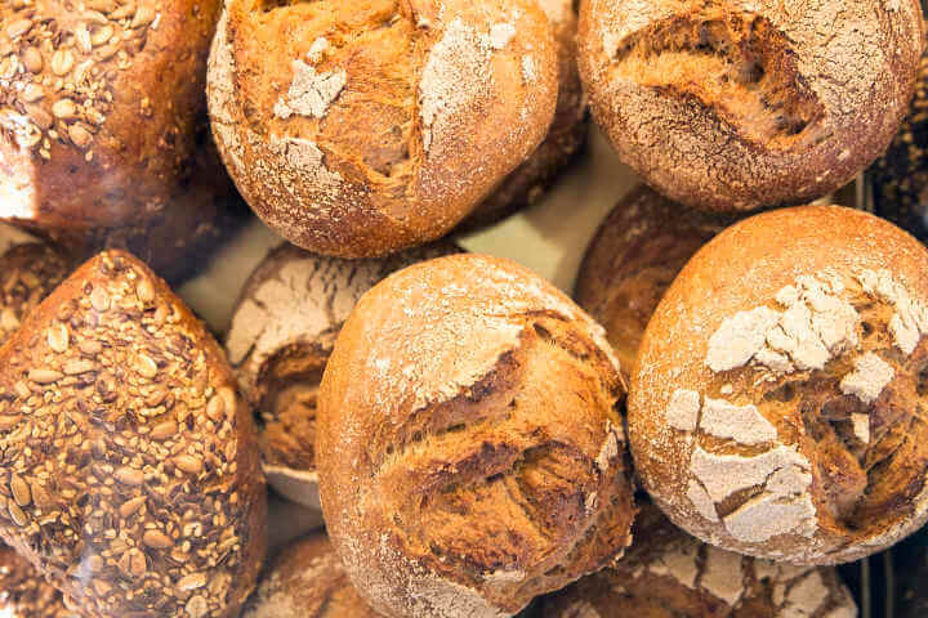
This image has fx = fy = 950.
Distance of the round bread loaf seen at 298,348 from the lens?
60.5 centimeters.
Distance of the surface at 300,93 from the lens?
51.3 centimeters.
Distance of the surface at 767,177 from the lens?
53.2 centimeters.
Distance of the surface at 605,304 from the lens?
62.9 centimeters.
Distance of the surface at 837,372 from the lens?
49.4 centimeters.
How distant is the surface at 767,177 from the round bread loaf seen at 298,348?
30.2 centimeters.
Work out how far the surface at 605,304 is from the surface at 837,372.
17.2 centimeters.
